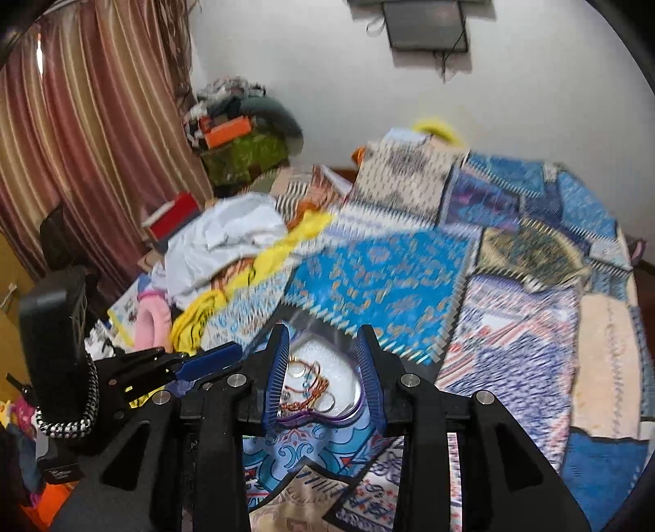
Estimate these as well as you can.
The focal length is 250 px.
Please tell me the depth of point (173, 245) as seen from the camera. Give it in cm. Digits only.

78.4

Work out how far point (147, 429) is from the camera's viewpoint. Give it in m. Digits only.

0.052

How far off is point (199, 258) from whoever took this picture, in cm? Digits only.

69.8

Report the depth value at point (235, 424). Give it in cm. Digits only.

6.1

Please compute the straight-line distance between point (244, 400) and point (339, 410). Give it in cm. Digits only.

15.9

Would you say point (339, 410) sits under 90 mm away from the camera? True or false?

false

